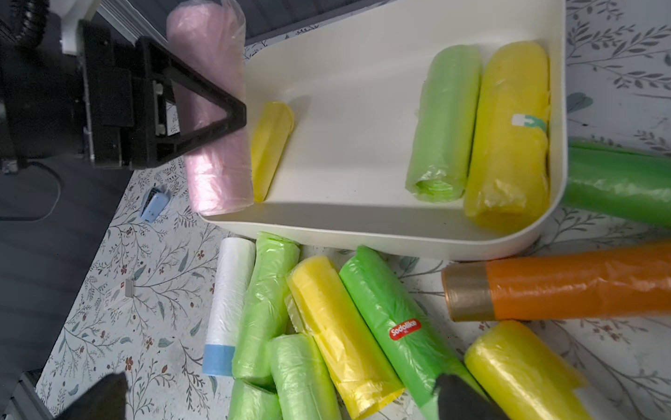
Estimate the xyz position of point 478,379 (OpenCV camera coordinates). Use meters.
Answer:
(0.099, 0.112, 0.243)

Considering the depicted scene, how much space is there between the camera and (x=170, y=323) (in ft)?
1.365

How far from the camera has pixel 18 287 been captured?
0.512 metres

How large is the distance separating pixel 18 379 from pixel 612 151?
92.6 centimetres

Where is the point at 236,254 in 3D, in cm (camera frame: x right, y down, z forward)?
(-12.0, 5.0, 36.0)

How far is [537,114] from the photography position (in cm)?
28.3

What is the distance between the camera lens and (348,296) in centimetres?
29.7

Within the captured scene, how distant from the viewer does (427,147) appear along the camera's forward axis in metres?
0.309

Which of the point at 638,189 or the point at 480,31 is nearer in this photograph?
the point at 638,189

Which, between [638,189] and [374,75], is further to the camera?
[374,75]

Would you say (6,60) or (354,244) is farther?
(354,244)

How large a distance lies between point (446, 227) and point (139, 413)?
0.437 m

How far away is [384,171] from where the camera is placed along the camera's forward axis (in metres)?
0.370

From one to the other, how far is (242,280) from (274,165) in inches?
6.03

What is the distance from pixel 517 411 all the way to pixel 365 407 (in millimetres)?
98

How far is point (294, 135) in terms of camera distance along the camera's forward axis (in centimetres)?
45.4

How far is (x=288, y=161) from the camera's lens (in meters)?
0.440

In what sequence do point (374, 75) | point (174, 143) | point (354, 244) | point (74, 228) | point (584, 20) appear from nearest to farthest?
point (174, 143) < point (354, 244) < point (584, 20) < point (374, 75) < point (74, 228)

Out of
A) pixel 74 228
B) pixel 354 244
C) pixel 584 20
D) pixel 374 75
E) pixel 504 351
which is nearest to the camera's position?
pixel 504 351

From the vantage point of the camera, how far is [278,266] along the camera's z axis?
0.333 m

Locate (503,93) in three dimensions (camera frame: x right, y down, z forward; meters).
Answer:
(0.139, -0.092, 0.297)

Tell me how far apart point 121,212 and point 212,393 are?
0.426 m

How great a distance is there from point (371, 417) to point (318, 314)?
3.66 inches
